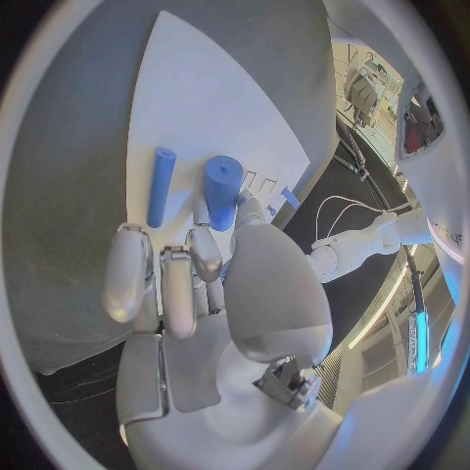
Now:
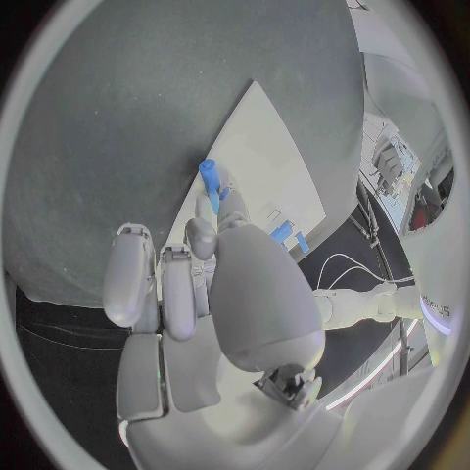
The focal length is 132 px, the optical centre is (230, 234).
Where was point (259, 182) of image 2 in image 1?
[216, 144]
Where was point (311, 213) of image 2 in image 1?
[294, 163]
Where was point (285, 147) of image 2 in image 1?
[238, 86]
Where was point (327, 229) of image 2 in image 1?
[314, 176]
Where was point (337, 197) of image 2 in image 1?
[318, 137]
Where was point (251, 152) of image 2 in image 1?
[189, 108]
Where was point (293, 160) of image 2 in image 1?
[254, 101]
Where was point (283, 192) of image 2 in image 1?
[253, 147]
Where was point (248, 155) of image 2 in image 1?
[186, 113]
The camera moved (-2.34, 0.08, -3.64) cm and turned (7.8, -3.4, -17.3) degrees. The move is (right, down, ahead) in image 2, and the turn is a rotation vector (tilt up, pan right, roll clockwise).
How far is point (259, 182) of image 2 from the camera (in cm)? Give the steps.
Same point in image 1: (216, 144)
Lens distortion: too large to triangulate
Depth ~ 15.0 cm
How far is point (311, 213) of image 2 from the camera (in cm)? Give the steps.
Same point in image 1: (294, 163)
Lens distortion: too large to triangulate
Depth ~ 27.9 cm
